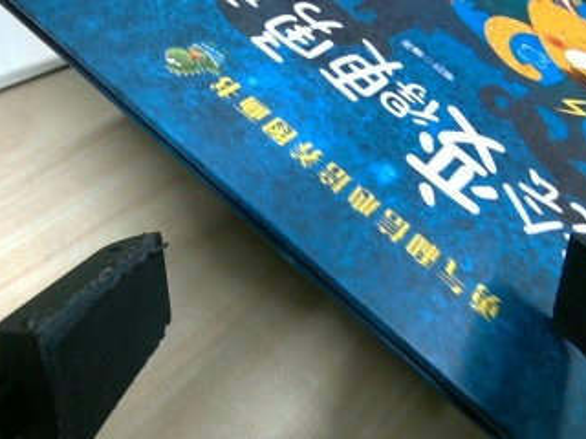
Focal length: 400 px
Between the surface at x=407, y=330 and the surface at x=8, y=236, which is nearer the lens? Reply in plain English. -> Looking at the surface at x=8, y=236 and the surface at x=407, y=330, the camera sits closer to the surface at x=407, y=330.
What's the depth to the surface at x=52, y=264 (cm)? Reply in plain English. -> The surface at x=52, y=264 is at a depth of 12.3 centimeters.
Is the surface at x=456, y=341 less than 4.1 centimeters away from where the picture was taken? Reply YES or NO. -> NO.
Tell me how far it is between the surface at x=8, y=236 and the surface at x=57, y=90. I need it in cm. Reply in plain English. -> Taking depth into account, the surface at x=8, y=236 and the surface at x=57, y=90 are 6.0 centimeters apart.
Next, the distance between the surface at x=407, y=330 and the surface at x=52, y=264. I need it in cm. Reply in plain English. -> The real-world distance between the surface at x=407, y=330 and the surface at x=52, y=264 is approximately 10.4 centimeters.
What distance is there between the surface at x=541, y=286 and the surface at x=502, y=141 (cm)? Reply in plain English. -> The segment joining the surface at x=541, y=286 and the surface at x=502, y=141 has a length of 5.4 centimeters.
What's nearer the camera in this picture, the surface at x=502, y=141 or the surface at x=541, y=286? Reply in plain English. -> Measured from the camera, the closer of the surface at x=502, y=141 and the surface at x=541, y=286 is the surface at x=541, y=286.
How far from the camera would you say the surface at x=57, y=90 is (cm)? Reply in plain English. -> In camera coordinates, the surface at x=57, y=90 has a depth of 15.3 centimeters.
